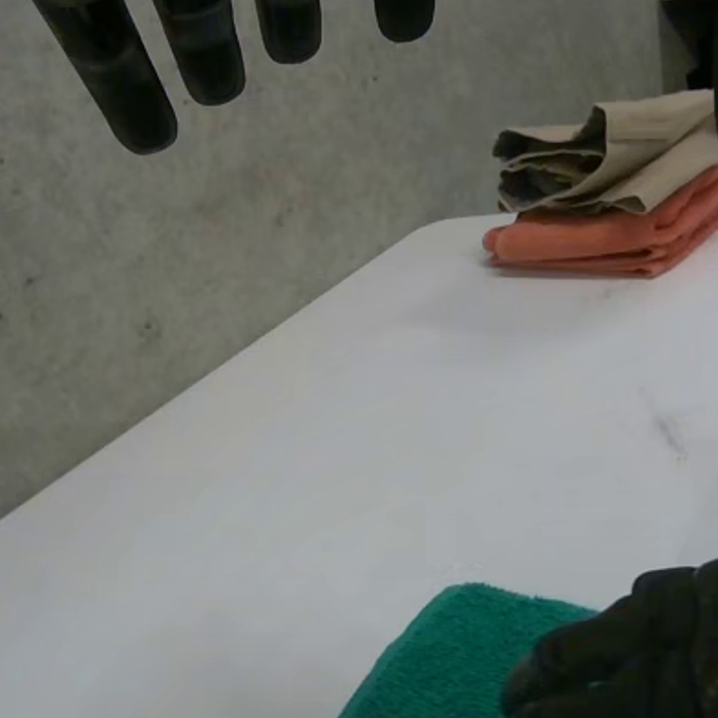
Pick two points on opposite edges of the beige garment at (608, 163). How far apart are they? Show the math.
True size: about 8.4 cm
Endpoints: (600, 104), (615, 207)
Size in pixels = sqrt((615 - 600)^2 + (207 - 104)^2) = 104 px
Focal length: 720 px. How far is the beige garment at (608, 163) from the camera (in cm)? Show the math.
Distance = focal length * true size / size in pixels = 720 * 8.4 / 104 = 58.2 cm
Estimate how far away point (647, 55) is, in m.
1.580
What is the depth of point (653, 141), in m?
0.580
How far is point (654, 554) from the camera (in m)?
0.338
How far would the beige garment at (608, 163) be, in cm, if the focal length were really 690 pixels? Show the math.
Distance = focal length * true size / size in pixels = 690 * 8.4 / 104 = 55.7 cm
